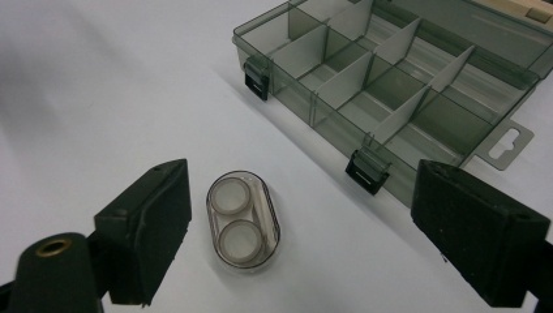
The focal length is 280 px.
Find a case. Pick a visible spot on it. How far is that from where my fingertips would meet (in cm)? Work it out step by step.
Where the fingertips would meet: at (298, 172), depth ≈ 11.2 cm
Case: at (243, 218), depth ≈ 17.6 cm
Ahead = object depth - fingertip depth = 17.6 - 11.2 = 6.4 cm
Right of the fingertips ≈ -2.9 cm
Down from the fingertips ≈ 3.2 cm
Total distance = √(ahead² + right² + down²) = √(6.4² + (-2.9)² + 3.2²) = 7.7 cm
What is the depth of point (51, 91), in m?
0.263
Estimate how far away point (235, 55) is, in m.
0.282
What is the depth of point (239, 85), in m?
0.260
